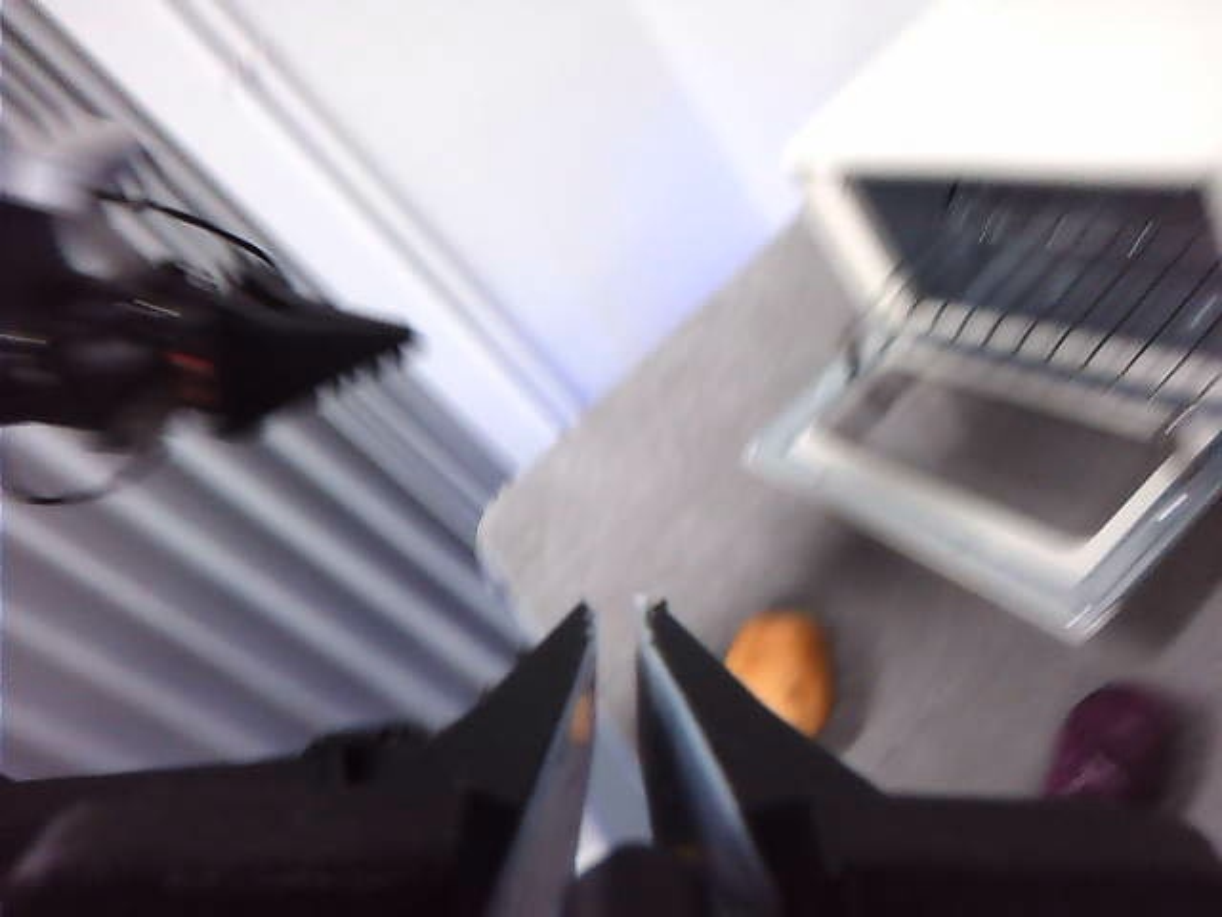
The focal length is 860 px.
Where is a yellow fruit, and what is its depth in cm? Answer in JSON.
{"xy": [778, 658], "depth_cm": 50.3}
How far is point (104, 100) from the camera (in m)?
1.035
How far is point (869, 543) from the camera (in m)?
0.593
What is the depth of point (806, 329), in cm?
80.7
